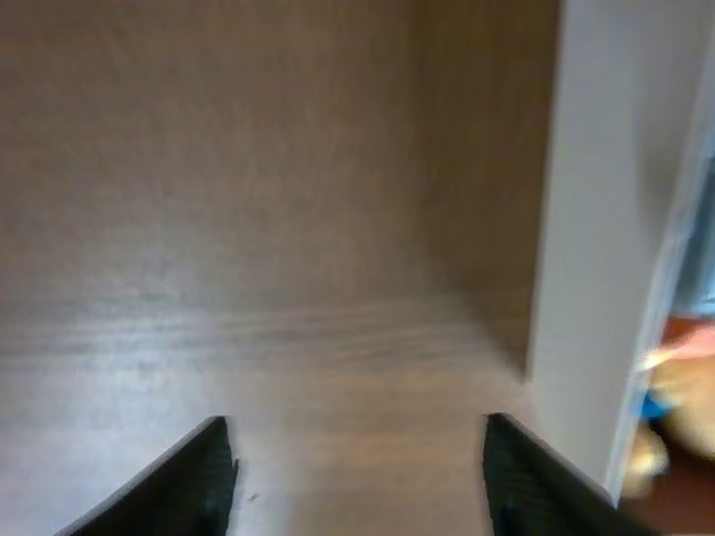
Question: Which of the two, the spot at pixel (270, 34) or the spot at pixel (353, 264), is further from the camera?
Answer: the spot at pixel (353, 264)

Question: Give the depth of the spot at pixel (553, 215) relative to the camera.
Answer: 189mm

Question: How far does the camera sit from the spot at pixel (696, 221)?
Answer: 129mm

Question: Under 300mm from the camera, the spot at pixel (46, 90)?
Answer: yes

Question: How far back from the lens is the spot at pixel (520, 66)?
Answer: 178mm

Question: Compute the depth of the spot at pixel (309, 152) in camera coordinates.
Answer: 200mm

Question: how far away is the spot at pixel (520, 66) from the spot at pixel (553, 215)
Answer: 58mm

